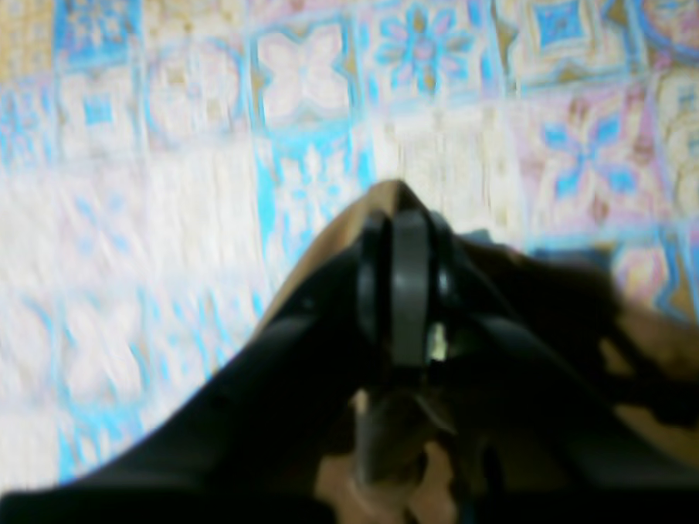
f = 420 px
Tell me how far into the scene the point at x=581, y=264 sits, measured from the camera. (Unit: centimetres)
The camera is 22.8 centimetres from the point at x=581, y=264.
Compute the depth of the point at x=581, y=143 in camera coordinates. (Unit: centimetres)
23.7 centimetres or so.
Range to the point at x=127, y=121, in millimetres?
The point at x=127, y=121 sits about 359 millimetres away.
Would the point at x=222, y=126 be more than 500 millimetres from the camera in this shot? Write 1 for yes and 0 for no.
0
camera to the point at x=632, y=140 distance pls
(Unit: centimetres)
Roughly 22.8 centimetres from the viewpoint.
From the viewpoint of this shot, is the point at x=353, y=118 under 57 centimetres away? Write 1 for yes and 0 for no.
1
